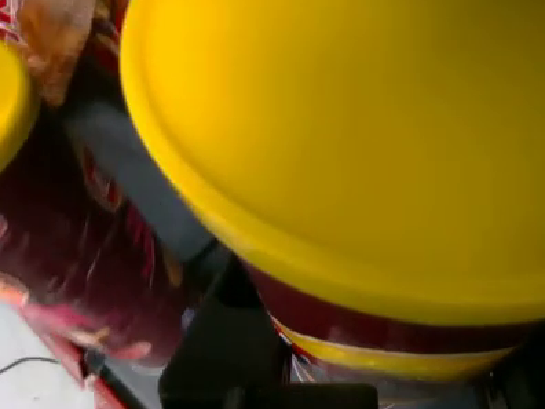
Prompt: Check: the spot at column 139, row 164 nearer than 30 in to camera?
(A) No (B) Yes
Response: B

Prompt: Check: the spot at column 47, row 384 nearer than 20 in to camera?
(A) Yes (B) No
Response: B

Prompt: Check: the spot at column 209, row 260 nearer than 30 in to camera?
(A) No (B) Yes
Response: B

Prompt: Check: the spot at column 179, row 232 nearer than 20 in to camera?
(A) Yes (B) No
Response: A

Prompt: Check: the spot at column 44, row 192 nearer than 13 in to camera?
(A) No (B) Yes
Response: B

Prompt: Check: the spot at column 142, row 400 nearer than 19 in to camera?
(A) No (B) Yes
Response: B

